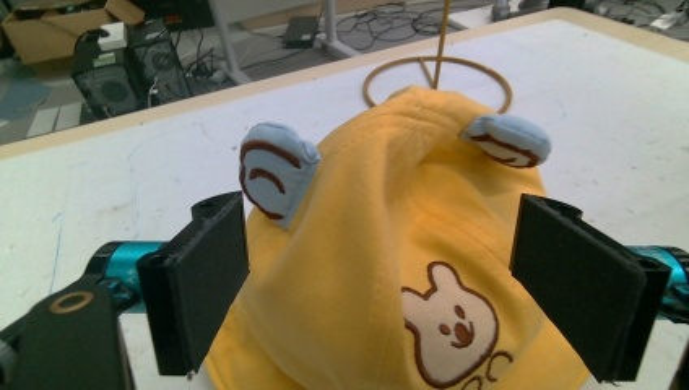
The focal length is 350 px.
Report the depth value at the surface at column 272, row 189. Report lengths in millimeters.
Around 143 millimeters.
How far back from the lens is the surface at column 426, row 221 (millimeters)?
About 160 millimeters from the camera.
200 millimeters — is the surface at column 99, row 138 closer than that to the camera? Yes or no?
No
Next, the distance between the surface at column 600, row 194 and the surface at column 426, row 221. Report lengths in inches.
About 7.6 inches.
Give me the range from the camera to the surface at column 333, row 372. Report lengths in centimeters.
Approximately 12.5 centimeters.
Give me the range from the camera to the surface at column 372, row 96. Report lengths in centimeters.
Maybe 38.8 centimeters.
